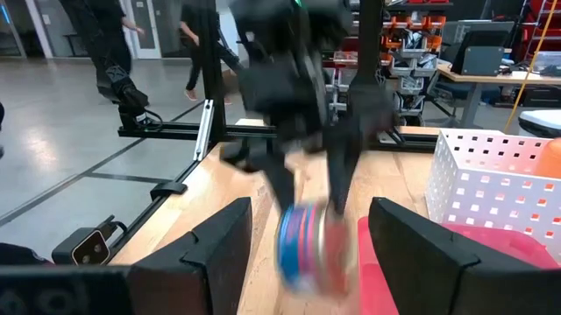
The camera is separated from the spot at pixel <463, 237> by 7 cm.
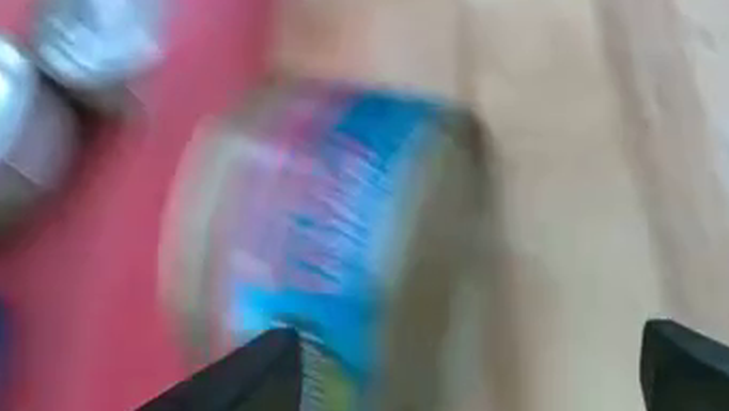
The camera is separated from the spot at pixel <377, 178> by 15 cm.
